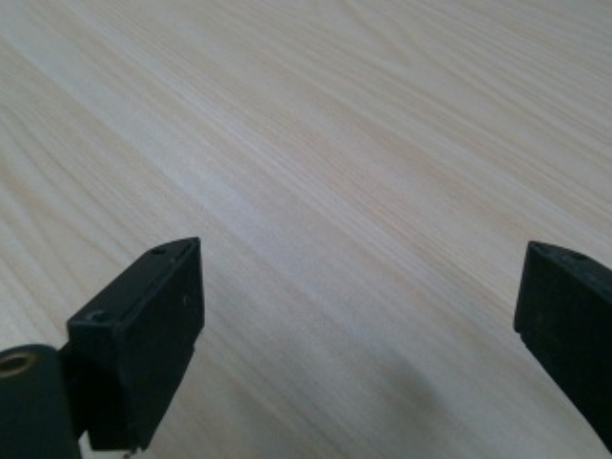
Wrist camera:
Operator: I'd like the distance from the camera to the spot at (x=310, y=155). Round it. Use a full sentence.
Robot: From where the picture was taken, the spot at (x=310, y=155) is about 7 inches away.
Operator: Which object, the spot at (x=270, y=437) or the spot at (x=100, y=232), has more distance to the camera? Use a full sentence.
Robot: Between the spot at (x=270, y=437) and the spot at (x=100, y=232), the more distant from the lens is the spot at (x=100, y=232).
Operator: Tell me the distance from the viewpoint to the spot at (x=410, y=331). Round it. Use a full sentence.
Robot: The spot at (x=410, y=331) has a depth from the camera of 5 inches.
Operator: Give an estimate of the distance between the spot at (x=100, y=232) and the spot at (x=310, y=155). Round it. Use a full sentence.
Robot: Between the spot at (x=100, y=232) and the spot at (x=310, y=155), the distance is 3 inches.
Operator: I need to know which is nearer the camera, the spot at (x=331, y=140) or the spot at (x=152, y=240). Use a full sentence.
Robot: Between the spot at (x=331, y=140) and the spot at (x=152, y=240), the one closer to the camera is the spot at (x=152, y=240).
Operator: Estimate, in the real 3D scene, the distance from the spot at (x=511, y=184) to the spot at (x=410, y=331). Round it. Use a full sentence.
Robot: Between the spot at (x=511, y=184) and the spot at (x=410, y=331), the distance is 3 inches.
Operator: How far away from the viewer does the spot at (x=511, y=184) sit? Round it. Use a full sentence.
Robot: The spot at (x=511, y=184) has a depth from the camera of 7 inches.
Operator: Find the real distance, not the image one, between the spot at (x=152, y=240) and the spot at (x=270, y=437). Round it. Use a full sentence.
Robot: The Euclidean distance from the spot at (x=152, y=240) to the spot at (x=270, y=437) measures 3 inches.
